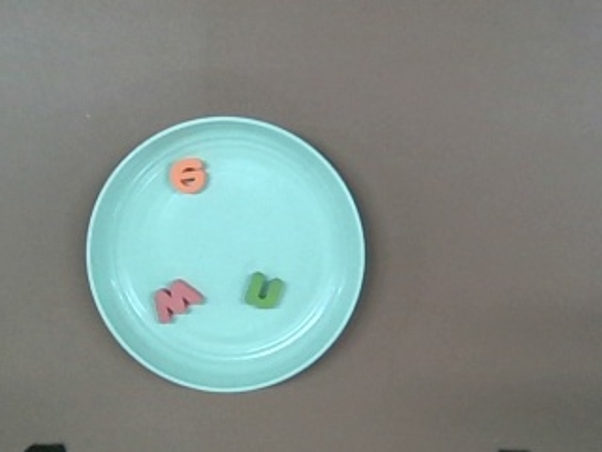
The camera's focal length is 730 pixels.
Along the viewing direction, how far away is the spot at pixel (286,266)? Report lengths in m. 0.540
Along the viewing direction, how far away is the green plate at (292,198)? Report lengths in m. 0.532
Tell me how far into the scene the spot at pixel (260,215) sits, measured from the camera. Report lengths in m. 0.536
Can you tell how far the spot at pixel (83,172) is from the camera? Report lengths in m. 0.547
